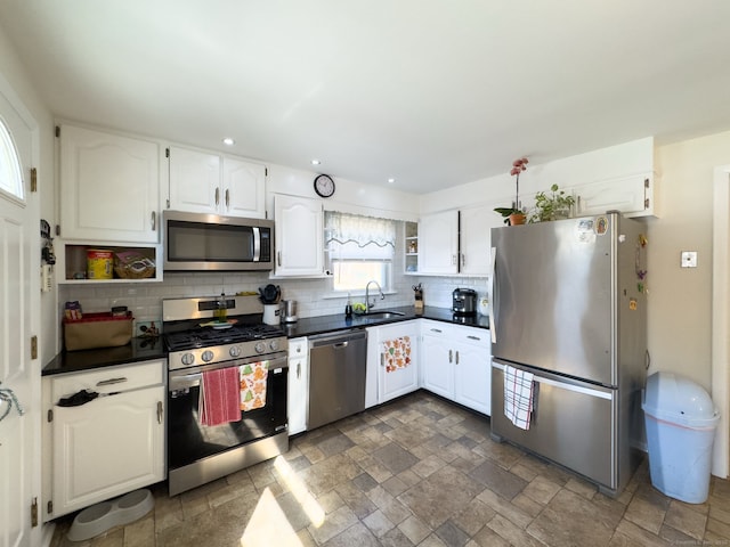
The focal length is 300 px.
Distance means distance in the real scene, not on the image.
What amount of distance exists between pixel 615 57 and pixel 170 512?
3305mm

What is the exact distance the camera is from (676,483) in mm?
1875

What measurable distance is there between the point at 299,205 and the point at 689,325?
3.23m

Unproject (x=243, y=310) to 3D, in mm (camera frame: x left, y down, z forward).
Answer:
(1091, 333, 2709)

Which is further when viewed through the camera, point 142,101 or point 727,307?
point 727,307

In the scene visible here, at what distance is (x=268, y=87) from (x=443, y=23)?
0.91 m

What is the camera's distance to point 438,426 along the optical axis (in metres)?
2.73

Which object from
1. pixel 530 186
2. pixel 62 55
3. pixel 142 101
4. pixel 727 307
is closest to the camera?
pixel 62 55

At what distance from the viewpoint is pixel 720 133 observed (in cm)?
207

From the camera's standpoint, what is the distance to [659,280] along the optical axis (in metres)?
2.32

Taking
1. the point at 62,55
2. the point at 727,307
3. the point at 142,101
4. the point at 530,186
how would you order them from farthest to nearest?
the point at 530,186
the point at 727,307
the point at 142,101
the point at 62,55

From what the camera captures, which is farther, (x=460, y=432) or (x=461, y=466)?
(x=460, y=432)

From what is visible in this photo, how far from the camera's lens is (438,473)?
2.11m

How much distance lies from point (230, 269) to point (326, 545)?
74.2 inches

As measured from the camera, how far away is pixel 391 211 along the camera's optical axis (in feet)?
11.8

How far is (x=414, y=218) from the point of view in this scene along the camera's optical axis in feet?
12.5

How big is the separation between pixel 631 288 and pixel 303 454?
103 inches

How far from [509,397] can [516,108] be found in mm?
2037

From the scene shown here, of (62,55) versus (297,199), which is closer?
(62,55)

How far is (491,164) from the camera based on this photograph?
108 inches

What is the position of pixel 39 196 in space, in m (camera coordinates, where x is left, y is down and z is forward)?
(1.66, -0.39, 1.54)

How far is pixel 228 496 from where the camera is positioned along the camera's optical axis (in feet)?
6.30

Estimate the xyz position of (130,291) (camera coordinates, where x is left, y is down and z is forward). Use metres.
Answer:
(1.79, 0.13, 2.30)
